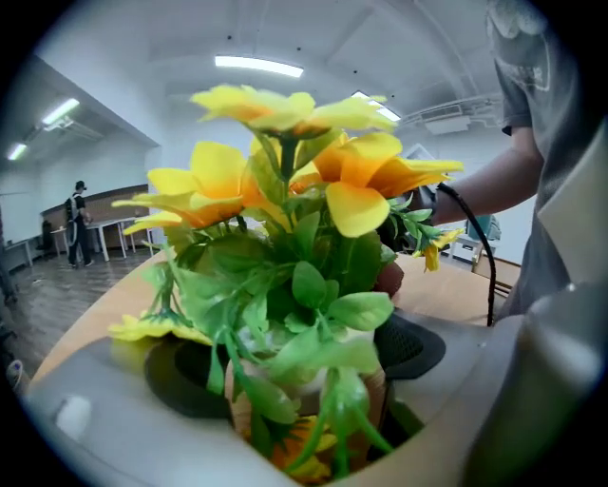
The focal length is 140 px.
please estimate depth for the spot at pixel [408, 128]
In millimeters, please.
Approximately 2787 mm.
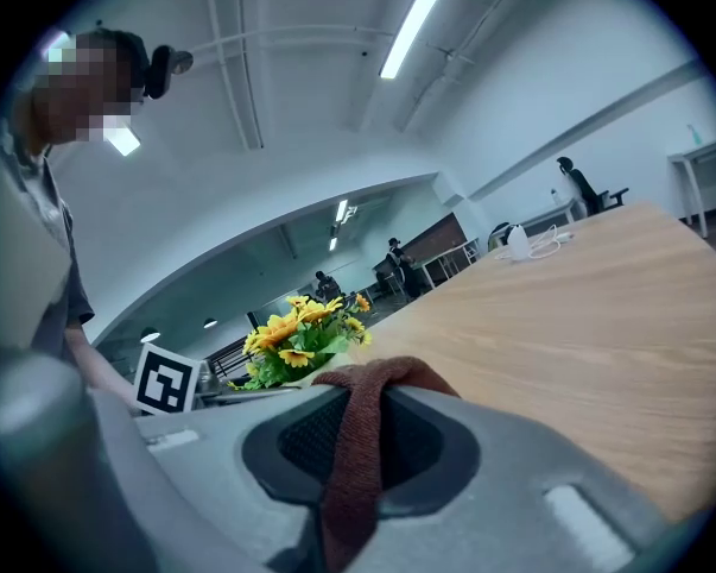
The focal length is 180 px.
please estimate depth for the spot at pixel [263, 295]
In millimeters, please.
Approximately 5627 mm.
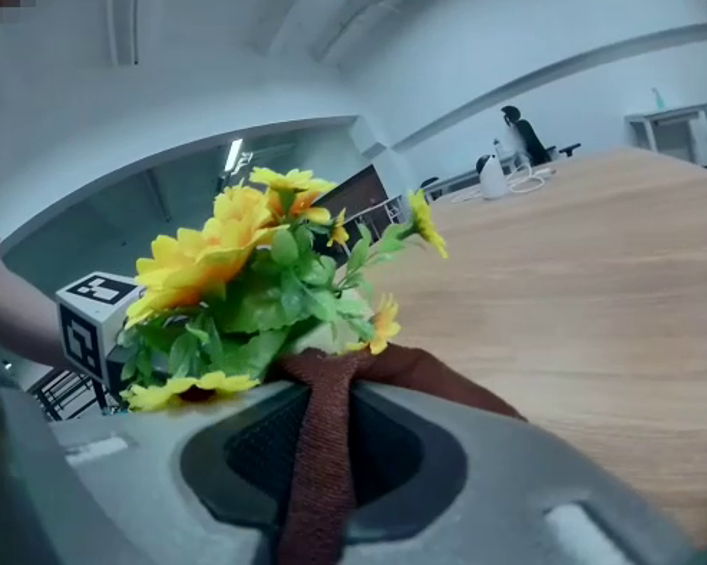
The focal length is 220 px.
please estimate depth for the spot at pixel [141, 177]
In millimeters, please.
Approximately 2673 mm.
